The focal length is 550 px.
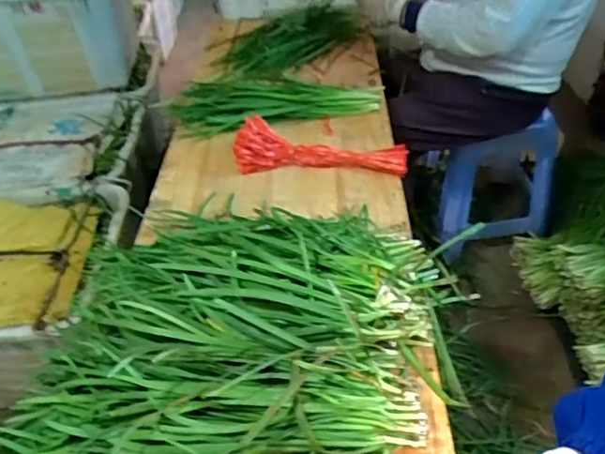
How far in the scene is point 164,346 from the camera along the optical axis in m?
0.692

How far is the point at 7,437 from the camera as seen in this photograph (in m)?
0.649

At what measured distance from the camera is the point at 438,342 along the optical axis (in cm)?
71.3

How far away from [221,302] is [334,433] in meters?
0.205

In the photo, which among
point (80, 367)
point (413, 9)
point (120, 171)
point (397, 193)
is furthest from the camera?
point (120, 171)

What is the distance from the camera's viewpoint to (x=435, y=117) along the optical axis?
1398 millimetres

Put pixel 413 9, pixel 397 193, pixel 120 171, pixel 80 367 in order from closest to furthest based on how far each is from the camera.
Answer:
1. pixel 80 367
2. pixel 397 193
3. pixel 413 9
4. pixel 120 171

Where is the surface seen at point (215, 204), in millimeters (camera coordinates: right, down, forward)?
(-152, -39, 971)

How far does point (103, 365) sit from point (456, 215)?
133.3 centimetres

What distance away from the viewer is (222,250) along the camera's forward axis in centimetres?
75.8

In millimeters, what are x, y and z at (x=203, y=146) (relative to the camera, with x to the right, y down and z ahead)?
(-210, -170, 1176)

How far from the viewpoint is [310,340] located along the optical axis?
0.655 metres

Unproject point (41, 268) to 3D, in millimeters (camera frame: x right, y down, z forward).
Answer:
(-591, 95, 1276)

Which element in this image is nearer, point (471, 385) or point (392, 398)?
point (392, 398)

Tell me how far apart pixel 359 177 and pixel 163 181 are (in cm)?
37.1

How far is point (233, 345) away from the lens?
2.209 feet

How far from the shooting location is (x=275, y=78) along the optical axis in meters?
1.333

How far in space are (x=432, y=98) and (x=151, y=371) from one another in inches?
40.60

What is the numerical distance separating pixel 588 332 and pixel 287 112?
3.083 ft

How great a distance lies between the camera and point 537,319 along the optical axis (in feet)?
5.074

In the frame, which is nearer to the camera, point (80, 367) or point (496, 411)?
point (80, 367)

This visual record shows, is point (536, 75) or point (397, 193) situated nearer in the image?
point (397, 193)

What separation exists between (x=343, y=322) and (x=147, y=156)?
1.258 m
